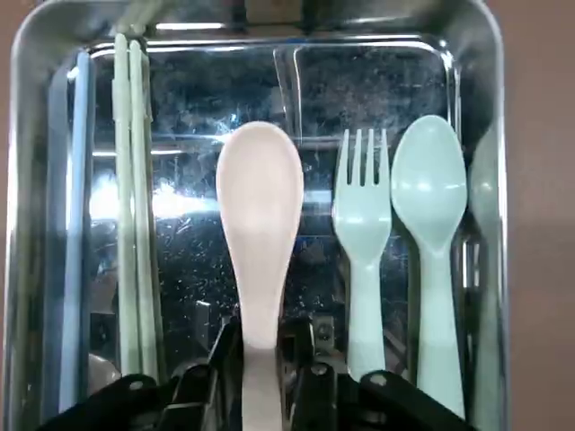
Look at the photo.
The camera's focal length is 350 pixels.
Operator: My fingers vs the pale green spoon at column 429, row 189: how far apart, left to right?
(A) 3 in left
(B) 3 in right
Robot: B
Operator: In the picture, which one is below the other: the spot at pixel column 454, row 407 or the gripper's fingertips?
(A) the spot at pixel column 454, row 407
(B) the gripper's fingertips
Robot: A
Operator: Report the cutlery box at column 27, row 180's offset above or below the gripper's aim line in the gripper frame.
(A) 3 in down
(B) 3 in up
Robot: B
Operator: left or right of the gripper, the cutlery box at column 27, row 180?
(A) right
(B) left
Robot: B
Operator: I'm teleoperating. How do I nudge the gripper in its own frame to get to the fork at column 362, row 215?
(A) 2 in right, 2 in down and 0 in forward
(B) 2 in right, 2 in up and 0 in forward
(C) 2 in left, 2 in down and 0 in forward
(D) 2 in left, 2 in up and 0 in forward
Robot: B
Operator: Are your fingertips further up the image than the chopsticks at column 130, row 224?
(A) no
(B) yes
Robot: A
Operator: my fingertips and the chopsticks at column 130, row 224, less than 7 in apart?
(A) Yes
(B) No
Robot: A
